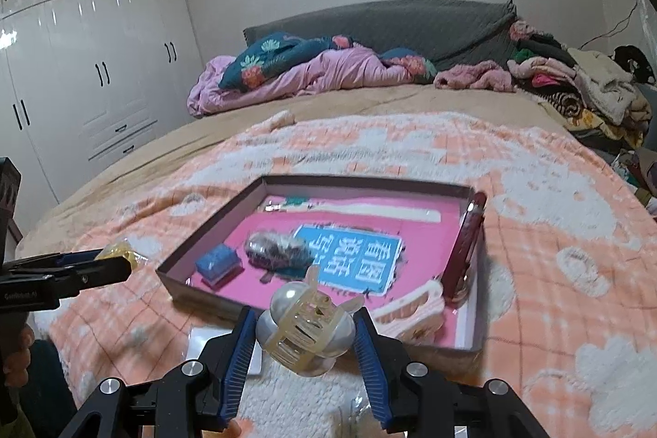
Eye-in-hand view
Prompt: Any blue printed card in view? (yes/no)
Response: yes

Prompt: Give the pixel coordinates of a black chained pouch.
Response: No black chained pouch in view, so I can't say.

